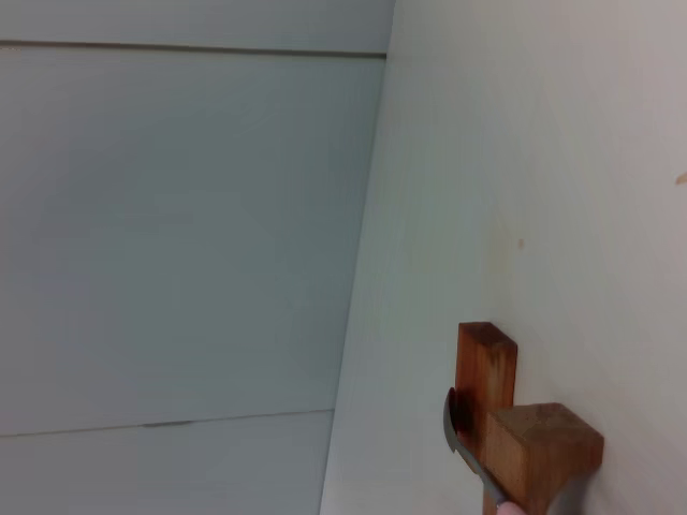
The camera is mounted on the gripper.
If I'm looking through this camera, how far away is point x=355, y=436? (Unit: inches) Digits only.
24.3
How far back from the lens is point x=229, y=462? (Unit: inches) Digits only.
29.1
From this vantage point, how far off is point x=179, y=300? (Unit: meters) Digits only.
0.586
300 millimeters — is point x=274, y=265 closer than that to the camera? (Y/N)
N
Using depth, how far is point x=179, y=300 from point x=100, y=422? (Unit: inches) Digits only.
6.9
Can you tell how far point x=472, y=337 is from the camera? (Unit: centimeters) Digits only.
29.8
